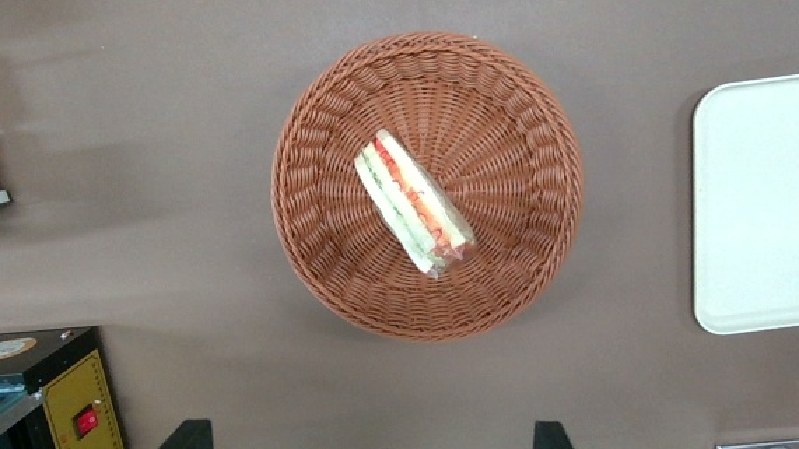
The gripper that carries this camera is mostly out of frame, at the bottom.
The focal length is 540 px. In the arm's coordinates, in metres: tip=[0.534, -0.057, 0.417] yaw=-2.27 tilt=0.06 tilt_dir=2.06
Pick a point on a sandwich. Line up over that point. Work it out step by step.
Sandwich: at (414, 202)
Going straight down, the gripper lands at: (409, 236)
Error right in the image ≈ 0.004 m
Error up in the image ≈ 0.028 m
Image right, in the arm's axes = (cos(yaw), sin(yaw)) = (cos(-2.27), sin(-2.27)) = (-0.644, -0.765)
Image up, in the arm's axes = (-sin(yaw), cos(yaw)) = (0.765, -0.644)
Move = error right × image right + error up × image up = 0.004 × (-0.644, -0.765) + 0.028 × (0.765, -0.644) = (0.019, -0.021) m
Goal = tip + move = (0.534, -0.057) + (0.019, -0.021) = (0.553, -0.078) m
Distance to move = √(0.019² + (-0.021)²) = 0.028 m
Lined up before moving (within 0.02 m)? 0.028 ≥ 0.02, so no
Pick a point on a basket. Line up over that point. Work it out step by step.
Basket: at (533, 241)
Going straight down, the gripper lands at: (409, 236)
Error right in the image ≈ 0.122 m
Error up in the image ≈ -0.020 m
Image right, in the arm's axes = (cos(yaw), sin(yaw)) = (cos(-2.27), sin(-2.27)) = (-0.644, -0.765)
Image up, in the arm's axes = (-sin(yaw), cos(yaw)) = (0.765, -0.644)
Move = error right × image right + error up × image up = 0.122 × (-0.644, -0.765) + (-0.020) × (0.765, -0.644) = (-0.094, -0.080) m
Goal = tip + move = (0.534, -0.057) + (-0.094, -0.080) = (0.440, -0.137) m
Distance to move = √((-0.094)² + (-0.080)²) = 0.123 m
Lined up before moving (within 0.02 m)? 0.123 ≥ 0.02, so no
